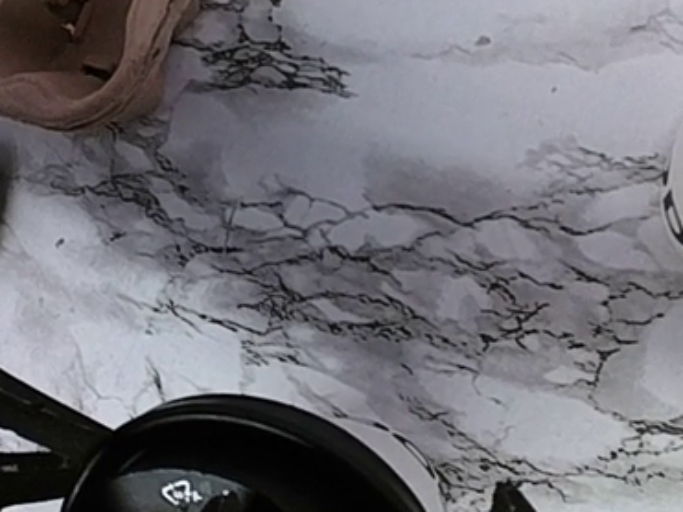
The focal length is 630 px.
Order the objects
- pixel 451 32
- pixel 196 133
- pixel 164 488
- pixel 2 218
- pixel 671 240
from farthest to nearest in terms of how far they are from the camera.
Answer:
pixel 2 218 → pixel 196 133 → pixel 451 32 → pixel 671 240 → pixel 164 488

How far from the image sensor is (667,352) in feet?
0.65

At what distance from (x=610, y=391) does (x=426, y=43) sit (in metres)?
0.15

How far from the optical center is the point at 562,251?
8.37 inches

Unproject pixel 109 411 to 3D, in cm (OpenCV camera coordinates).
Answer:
(-9.6, 6.6, 24.8)

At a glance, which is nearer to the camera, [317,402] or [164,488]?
[164,488]

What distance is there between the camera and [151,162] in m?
0.26

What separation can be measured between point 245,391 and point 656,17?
0.21m

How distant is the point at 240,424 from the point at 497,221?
13.6 cm

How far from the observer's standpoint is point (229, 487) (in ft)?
0.34

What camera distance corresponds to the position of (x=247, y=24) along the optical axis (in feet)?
0.85

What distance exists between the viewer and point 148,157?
0.26m

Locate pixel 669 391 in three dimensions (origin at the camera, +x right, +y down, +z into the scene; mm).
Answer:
(112, 48, 196)

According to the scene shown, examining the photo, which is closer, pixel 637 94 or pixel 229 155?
pixel 637 94

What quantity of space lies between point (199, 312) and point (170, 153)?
68 mm

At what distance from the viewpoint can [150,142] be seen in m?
0.26

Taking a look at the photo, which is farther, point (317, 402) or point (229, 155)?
point (229, 155)

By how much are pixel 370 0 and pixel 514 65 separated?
0.216 ft

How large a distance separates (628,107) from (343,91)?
110 millimetres

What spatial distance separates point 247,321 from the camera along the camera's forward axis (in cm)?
23.8

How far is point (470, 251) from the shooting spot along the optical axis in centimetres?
22.1

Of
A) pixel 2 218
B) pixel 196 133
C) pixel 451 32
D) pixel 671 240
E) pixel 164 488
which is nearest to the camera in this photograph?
pixel 164 488

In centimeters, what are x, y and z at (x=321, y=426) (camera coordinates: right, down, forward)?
(-0.4, 3.1, 11.2)
